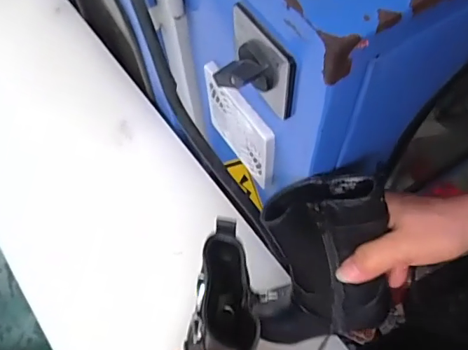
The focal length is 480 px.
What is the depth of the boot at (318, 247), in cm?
41.1
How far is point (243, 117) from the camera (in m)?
0.431
